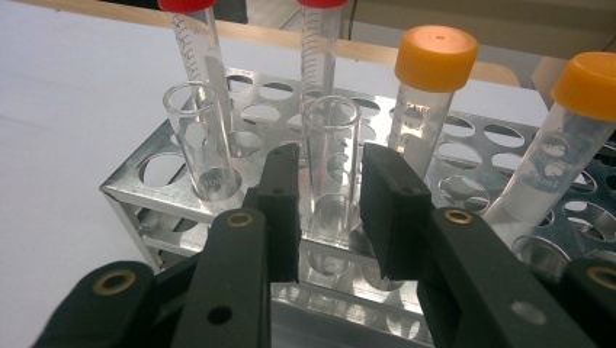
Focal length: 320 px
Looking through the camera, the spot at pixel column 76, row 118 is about 258 millimeters away.
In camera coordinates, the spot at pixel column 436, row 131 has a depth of 100 millimeters.
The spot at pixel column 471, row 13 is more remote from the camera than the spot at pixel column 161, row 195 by 1129 millimeters.
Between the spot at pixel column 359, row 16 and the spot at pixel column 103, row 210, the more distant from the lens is the spot at pixel column 359, row 16.
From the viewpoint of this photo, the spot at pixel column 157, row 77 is 309 millimeters away.
